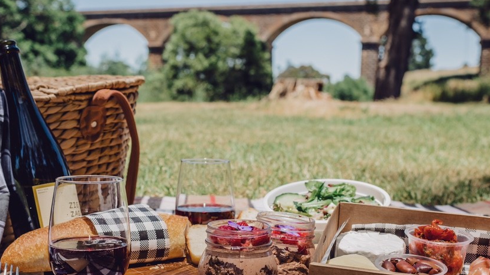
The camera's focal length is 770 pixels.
To fit around the dark green wine bottle at <27, 147>, the fingers should spread 2.5in.
The 3D distance between the wicker picnic basket at <59, 102> and the white salad bowl at <330, 181> comes to 17.1in.
Physically, the white salad bowl at <330, 181> is about 7.5in in length.
The maximum extent of the dark green wine bottle at <27, 147> is roughly 10.4in.
